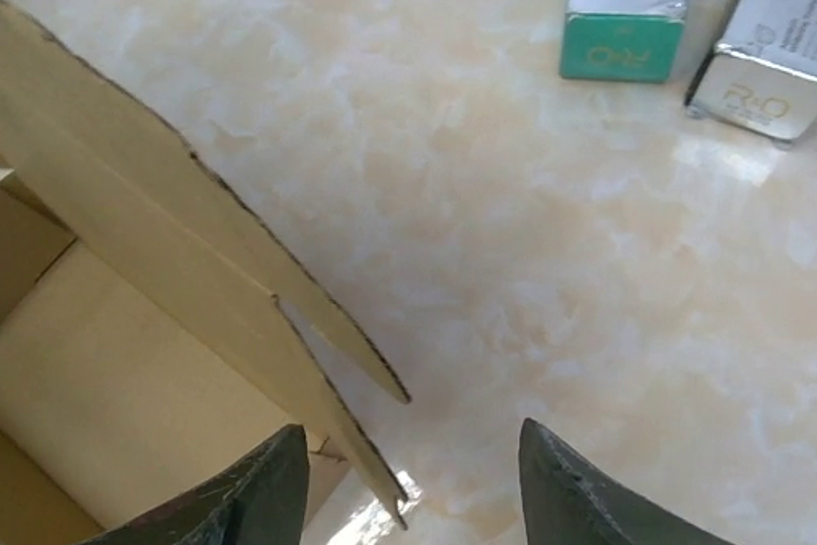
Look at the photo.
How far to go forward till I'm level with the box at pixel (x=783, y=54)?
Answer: About 15.5 cm.
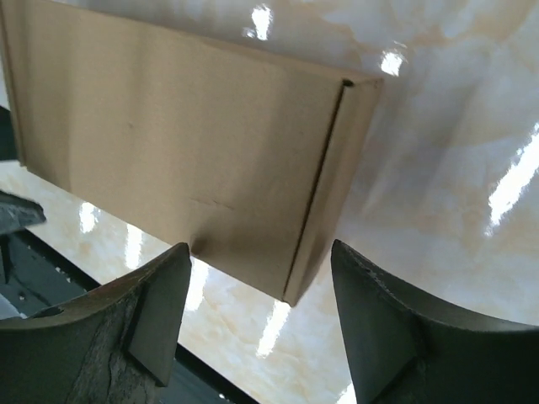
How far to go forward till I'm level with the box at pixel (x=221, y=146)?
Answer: About 1.6 cm.
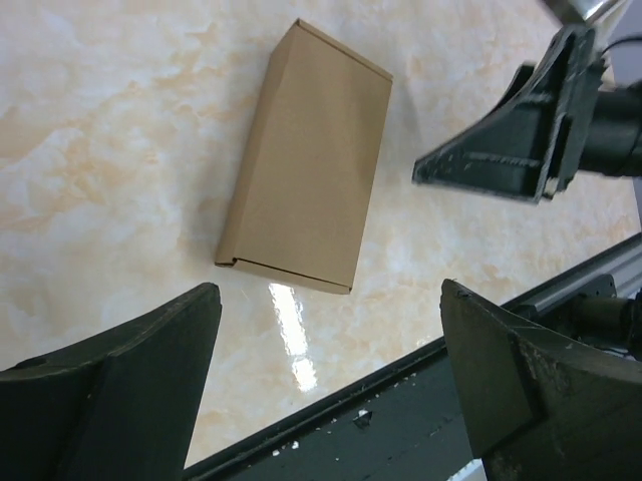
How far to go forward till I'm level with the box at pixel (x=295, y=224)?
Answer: About 10.0 cm.
